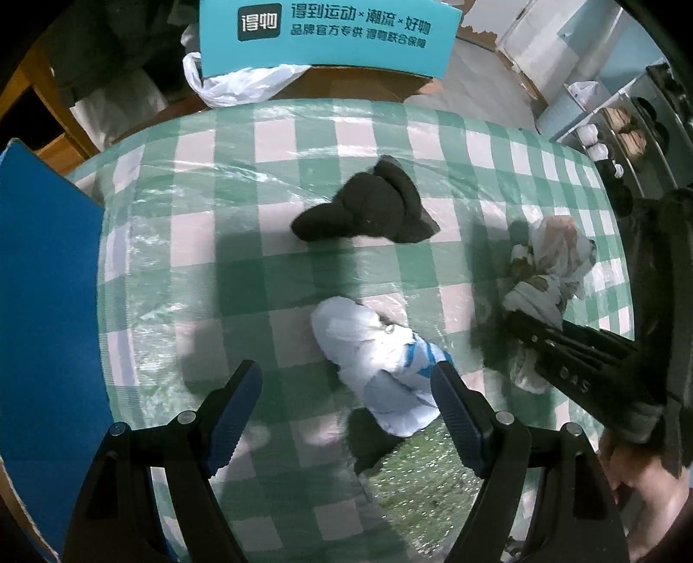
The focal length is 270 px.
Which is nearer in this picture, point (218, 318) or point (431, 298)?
point (218, 318)

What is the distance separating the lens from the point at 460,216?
19.5 cm

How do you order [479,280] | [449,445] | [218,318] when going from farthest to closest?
[479,280], [218,318], [449,445]

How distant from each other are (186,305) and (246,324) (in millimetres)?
40

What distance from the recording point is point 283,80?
0.25 m

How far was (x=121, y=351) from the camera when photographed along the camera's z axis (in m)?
0.12

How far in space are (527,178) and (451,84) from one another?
0.90m

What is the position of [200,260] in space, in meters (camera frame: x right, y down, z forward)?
(-0.089, -0.019, 0.146)

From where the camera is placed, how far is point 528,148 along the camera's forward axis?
0.21 meters

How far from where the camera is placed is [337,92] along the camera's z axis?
0.32m

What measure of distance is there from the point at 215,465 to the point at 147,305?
0.382ft

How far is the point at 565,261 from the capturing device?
14.9 cm

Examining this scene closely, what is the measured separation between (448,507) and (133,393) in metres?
0.20

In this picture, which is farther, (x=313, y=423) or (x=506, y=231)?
(x=506, y=231)

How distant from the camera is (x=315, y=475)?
0.14 metres

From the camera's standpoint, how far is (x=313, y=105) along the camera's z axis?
16.7 centimetres

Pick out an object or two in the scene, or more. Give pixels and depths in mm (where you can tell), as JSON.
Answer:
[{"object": "white plastic bag", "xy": [234, 82], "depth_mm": 233}, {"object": "blue board", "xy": [43, 282]}, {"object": "teal printed cardboard box", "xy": [328, 34]}]

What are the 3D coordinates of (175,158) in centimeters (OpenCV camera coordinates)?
(-12.1, -9.6, 14.4)
